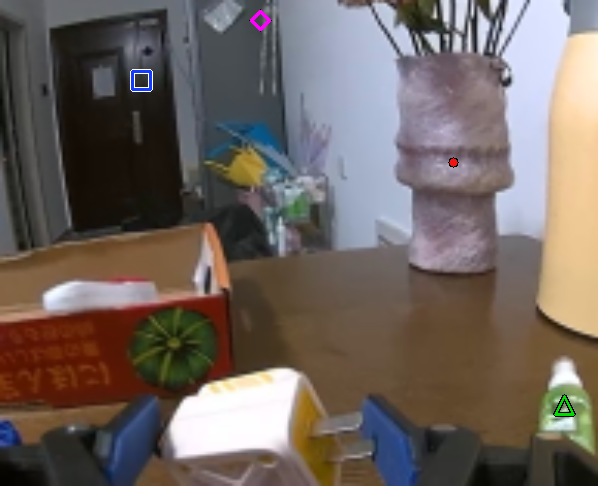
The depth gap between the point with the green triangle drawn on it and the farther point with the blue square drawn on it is 13.4 feet.
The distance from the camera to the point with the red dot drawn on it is 1.6 feet.
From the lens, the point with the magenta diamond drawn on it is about 9.2 feet away.
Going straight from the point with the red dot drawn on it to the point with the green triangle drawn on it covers 1.0 feet.
